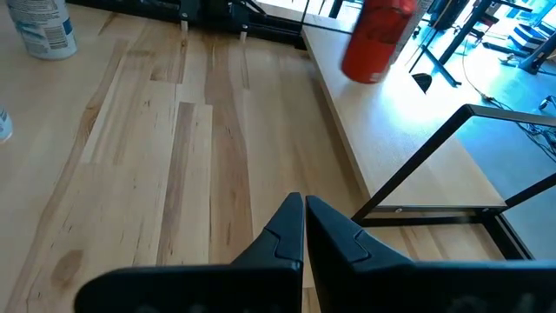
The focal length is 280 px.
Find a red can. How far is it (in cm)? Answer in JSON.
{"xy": [385, 16], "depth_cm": 33.4}
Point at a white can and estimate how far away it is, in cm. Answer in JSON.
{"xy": [39, 16], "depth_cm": 32.6}
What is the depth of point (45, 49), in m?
0.353
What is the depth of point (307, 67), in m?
0.536
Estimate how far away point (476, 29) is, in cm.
338.6
